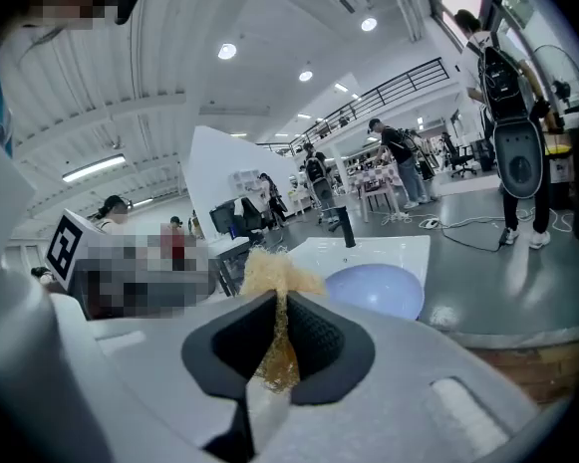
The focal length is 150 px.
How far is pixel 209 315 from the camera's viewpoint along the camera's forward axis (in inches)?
2.52

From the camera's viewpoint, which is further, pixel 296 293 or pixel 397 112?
pixel 397 112

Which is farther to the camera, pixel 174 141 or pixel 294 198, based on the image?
pixel 294 198

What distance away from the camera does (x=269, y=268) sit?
12.0 centimetres

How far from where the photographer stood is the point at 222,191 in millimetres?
3178

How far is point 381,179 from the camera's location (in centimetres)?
162.7

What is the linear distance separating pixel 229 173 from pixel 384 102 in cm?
503.6

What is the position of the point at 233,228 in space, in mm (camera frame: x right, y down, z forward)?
(-641, -29, 1670)

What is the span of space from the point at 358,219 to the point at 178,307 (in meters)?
2.553

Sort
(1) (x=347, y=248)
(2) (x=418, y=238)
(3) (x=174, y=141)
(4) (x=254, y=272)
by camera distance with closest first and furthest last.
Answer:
1. (4) (x=254, y=272)
2. (2) (x=418, y=238)
3. (1) (x=347, y=248)
4. (3) (x=174, y=141)

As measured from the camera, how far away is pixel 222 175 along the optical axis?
3201 millimetres

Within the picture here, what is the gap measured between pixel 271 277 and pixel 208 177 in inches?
138.53

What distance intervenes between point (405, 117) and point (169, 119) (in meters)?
5.651

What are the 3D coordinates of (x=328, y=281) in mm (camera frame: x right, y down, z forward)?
(106, 137, 401)

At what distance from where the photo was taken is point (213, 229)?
9.468 ft

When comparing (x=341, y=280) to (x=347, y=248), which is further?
(x=347, y=248)

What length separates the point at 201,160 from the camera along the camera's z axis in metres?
2.793

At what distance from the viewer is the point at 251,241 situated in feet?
9.104

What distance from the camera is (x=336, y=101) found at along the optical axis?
4118 mm

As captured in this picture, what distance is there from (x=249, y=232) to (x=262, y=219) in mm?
518

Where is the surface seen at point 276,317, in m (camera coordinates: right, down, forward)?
(-0.009, 0.063, 0.104)

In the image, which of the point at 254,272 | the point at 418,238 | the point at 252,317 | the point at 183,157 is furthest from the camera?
the point at 183,157

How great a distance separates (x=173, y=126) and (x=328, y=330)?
2945mm
